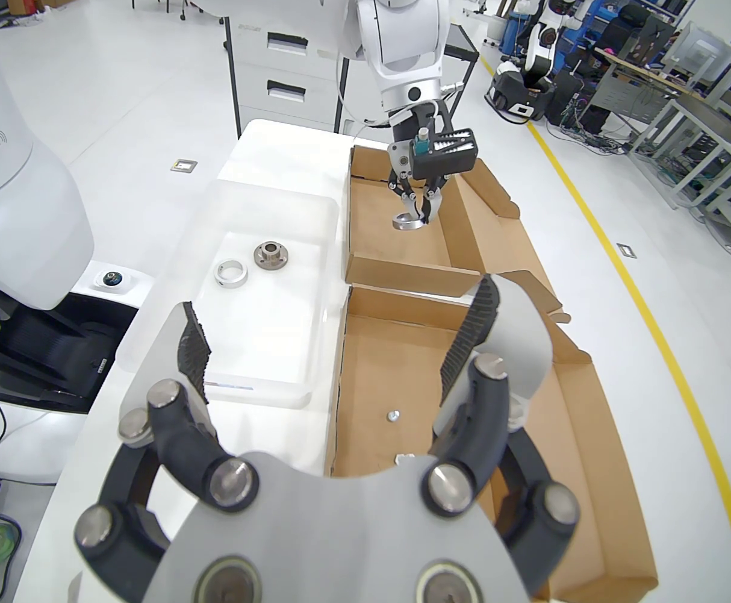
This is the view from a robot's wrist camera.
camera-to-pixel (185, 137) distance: 174.8 centimeters.
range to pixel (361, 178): 64.4 centimeters.
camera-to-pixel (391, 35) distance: 30.5 centimeters.
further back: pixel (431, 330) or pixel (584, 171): Pixel (584, 171).
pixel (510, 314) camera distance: 9.0 centimeters.
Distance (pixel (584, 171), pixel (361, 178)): 305.5 centimeters.
